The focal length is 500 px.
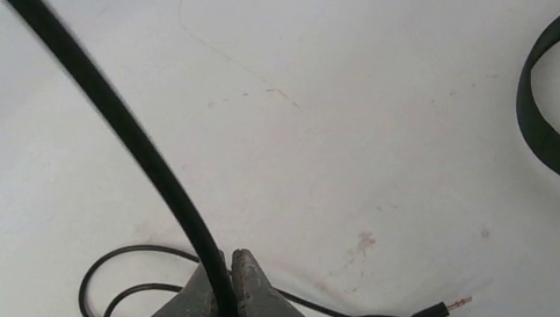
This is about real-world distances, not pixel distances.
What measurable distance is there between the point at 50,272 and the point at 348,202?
0.211 meters

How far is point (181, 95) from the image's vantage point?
15.47 inches

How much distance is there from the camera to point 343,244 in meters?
0.319

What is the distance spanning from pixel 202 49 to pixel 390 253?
223mm

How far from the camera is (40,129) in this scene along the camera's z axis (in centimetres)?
39.3

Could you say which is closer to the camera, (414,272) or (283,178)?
(414,272)

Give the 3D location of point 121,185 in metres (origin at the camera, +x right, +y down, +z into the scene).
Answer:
(-0.118, 0.020, 0.359)

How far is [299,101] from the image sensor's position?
37.7cm

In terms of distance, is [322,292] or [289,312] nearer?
[289,312]

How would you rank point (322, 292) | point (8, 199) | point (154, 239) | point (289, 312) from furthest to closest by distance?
1. point (8, 199)
2. point (154, 239)
3. point (322, 292)
4. point (289, 312)

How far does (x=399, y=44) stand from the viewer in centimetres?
39.3

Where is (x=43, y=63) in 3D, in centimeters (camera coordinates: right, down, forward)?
(-20.9, -8.4, 42.9)

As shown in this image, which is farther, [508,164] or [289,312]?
[508,164]

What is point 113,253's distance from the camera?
330 millimetres

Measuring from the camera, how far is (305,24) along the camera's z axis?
0.414 metres

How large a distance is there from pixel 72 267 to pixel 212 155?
127mm

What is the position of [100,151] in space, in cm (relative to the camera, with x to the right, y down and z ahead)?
(-13.9, -0.5, 37.5)

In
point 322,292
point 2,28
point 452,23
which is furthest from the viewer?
point 2,28

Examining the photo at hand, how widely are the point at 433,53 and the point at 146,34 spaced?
0.233 meters

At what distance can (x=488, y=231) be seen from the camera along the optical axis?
0.314m

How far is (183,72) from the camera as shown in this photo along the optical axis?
0.404 m

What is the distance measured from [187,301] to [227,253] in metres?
0.226

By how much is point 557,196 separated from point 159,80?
29.2 cm
